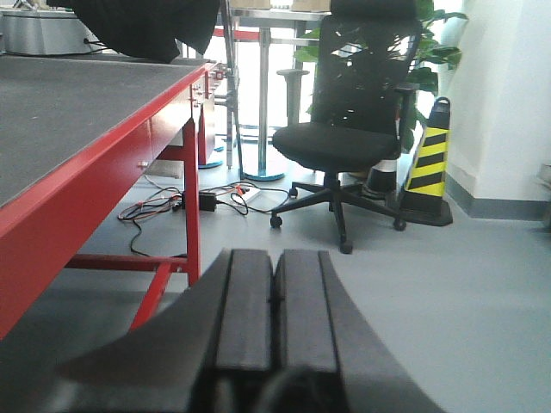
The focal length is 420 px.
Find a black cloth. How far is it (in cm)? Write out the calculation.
Pixel: (134, 27)
Edge pixels: (91, 31), (212, 31)
Size in the image = 212 − 91 = 121 px
True size ≈ 42.5 cm
Depth = focal length × true size ÷ size in the image = 420 × 42.5 ÷ 121 = 147.5 cm
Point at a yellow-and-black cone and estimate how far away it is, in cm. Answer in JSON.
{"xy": [424, 206], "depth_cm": 218.3}
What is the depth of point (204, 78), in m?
1.418
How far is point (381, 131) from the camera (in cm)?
207.1
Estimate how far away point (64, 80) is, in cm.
96.2
